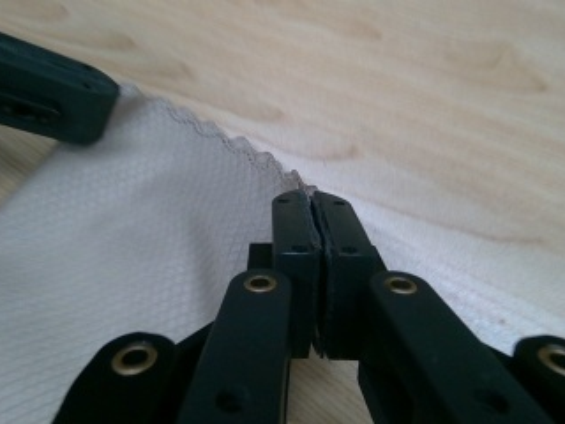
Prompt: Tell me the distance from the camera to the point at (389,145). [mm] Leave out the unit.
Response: 140

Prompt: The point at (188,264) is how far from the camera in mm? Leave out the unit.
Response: 106

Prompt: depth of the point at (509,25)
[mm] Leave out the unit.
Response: 162

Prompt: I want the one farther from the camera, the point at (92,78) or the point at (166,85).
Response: point at (166,85)

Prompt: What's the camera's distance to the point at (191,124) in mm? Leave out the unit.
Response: 141

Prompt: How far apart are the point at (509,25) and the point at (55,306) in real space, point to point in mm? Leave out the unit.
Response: 198

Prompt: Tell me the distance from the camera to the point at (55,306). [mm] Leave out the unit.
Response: 102

